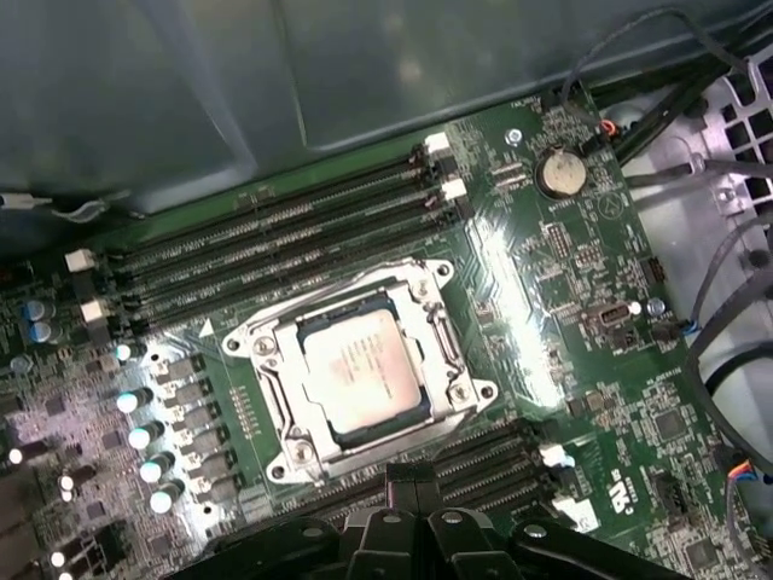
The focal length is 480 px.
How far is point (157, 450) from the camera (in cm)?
19.4
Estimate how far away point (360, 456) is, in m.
0.199
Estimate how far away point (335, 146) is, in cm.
20.2
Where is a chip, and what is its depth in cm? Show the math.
Location: (358, 361)
Edge pixels: (340, 321), (376, 424)
Size in pixels = sqrt((376 - 340)**2 + (424 - 321)**2) = 109 px
True size ~ 4.4 cm
Distance from the camera = focal length * true size / size in pixels = 480 * 4.4 / 109 = 19.4 cm
